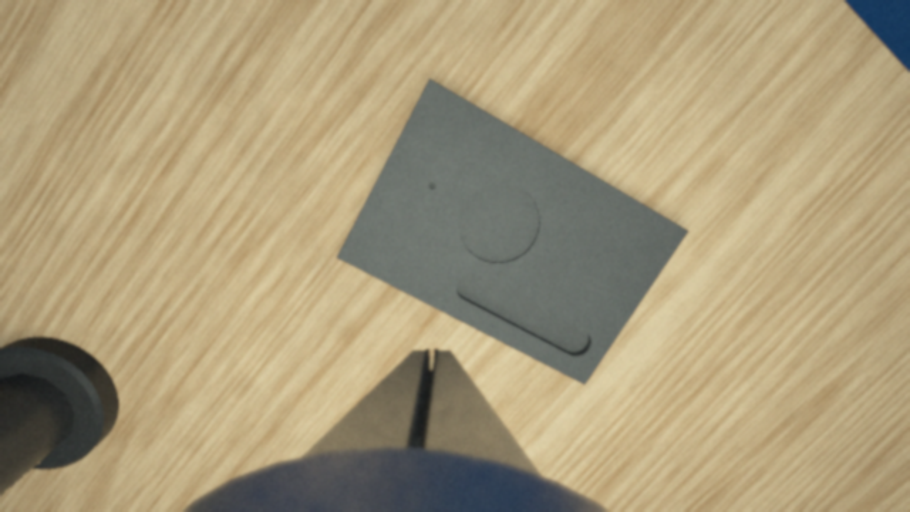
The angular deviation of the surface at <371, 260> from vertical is 90 deg.
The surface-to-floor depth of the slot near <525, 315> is 0.7 cm.
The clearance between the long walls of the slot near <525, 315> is 1.9 cm.
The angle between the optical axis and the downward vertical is 15 deg.
